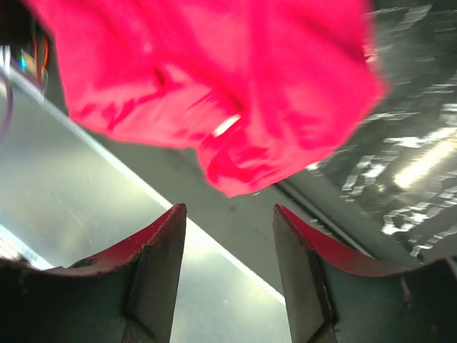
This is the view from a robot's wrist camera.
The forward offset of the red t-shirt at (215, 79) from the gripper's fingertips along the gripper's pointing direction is 16.1 cm.
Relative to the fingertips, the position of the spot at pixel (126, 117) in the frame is higher.
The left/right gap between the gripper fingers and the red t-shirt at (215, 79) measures 1.3 cm left.
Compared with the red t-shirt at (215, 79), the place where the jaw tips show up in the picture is lower.
